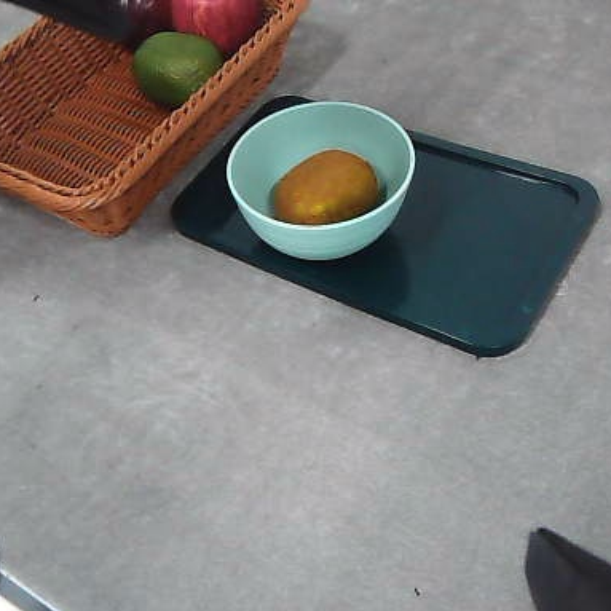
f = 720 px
(1) Depth comparison between the orange-brown fruit and the green fruit: which is farther?
Solution: The green fruit.
(2) Tell me how far into the scene the brown wicker basket sits, measured from the camera. Measure in cm.
Solution: Around 59.1 centimetres.
(3) How far should the jaws open to grab the teal-green bowl? Measure in cm.
Solution: It's about 11.9 centimetres across.
(4) Hey, how wide's the orange-brown fruit? Measure in cm.
Solution: roughly 7.1 centimetres
